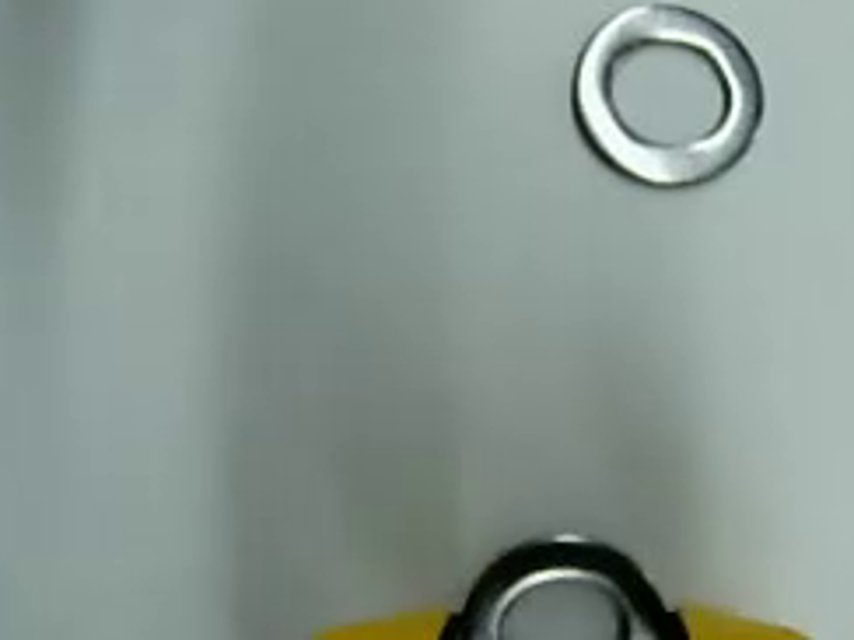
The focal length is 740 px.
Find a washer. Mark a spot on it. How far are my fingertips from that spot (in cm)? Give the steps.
Where the fingertips would meet: at (556, 631), depth ≈ 12.5 cm
Washer: at (642, 29), depth ≈ 13.4 cm
Ahead = object depth - fingertip depth = 13.4 - 12.5 = 0.9 cm
Right of the fingertips ≈ 1.6 cm
Down from the fingertips ≈ -11.2 cm
Distance = sqrt(ahead^2 + right^2 + down^2) = sqrt(0.9^2 + 1.6^2 + (-11.2)^2) = 11.3 cm
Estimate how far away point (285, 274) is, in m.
0.133
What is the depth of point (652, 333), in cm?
13.0
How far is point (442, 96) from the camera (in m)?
0.135
